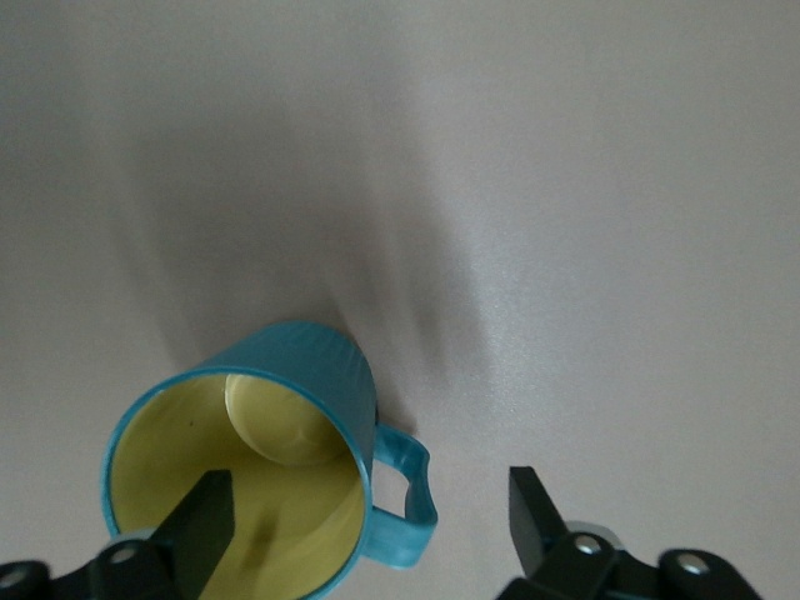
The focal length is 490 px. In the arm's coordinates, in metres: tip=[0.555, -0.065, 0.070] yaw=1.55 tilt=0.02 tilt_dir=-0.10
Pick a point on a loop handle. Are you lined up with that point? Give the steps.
Loop handle: pixel (413, 494)
Spot straight below the gripper: (371, 478)
Offset right in the picture ≈ 0.014 m
Offset up in the picture ≈ -0.021 m
Picture right, in the arm's axes = (cos(yaw), sin(yaw)) = (cos(1.55), sin(1.55)) = (0.021, 1.000)
Picture up, in the arm's axes = (-sin(yaw), cos(yaw)) = (-1.000, 0.021)
Move = offset right · picture right + offset up · picture up = 0.014 · (0.021, 1.000) + (-0.021) · (-1.000, 0.021) = (0.021, 0.014) m
New position = tip + move = (0.555, -0.065) + (0.021, 0.014) = (0.576, -0.051) m
Distance to move = √(0.021² + 0.014²) = 0.025 m
Lined up (within 0.02 m)? 0.025 ≥ 0.02, so no
